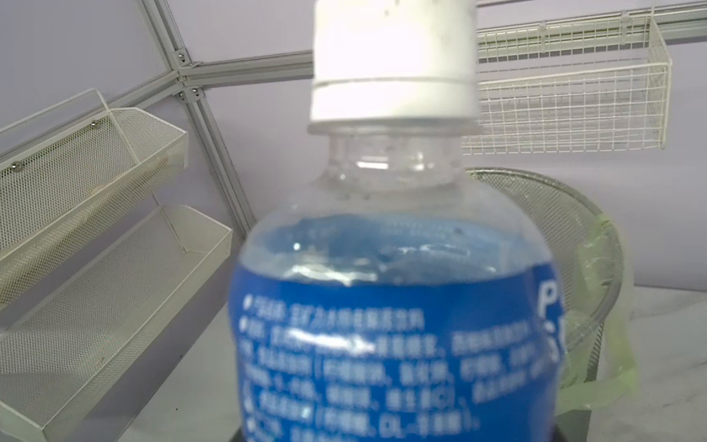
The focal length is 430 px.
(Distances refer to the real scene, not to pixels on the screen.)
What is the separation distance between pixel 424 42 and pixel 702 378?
666 mm

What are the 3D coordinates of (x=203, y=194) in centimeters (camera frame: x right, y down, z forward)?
(-30.0, -5.5, 89.4)

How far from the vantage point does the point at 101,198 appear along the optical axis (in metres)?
0.540

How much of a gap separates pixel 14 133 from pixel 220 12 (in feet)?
1.080

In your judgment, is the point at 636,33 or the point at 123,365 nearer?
the point at 636,33

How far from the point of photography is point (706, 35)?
427mm

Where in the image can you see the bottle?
[394, 364]

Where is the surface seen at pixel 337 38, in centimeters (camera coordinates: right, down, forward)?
(-0.2, -2.8, 6.8)

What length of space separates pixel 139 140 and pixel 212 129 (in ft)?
0.658

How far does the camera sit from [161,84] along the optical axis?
0.762 m

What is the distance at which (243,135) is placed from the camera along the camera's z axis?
848 mm

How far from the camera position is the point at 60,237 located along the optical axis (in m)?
0.513

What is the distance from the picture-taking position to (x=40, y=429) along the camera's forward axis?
0.505 metres

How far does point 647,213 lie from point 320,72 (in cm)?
68.9

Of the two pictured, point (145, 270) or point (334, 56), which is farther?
point (145, 270)

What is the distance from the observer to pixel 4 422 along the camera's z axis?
55.0 centimetres

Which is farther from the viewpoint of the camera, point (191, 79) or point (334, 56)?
point (191, 79)

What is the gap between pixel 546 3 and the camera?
48.9cm
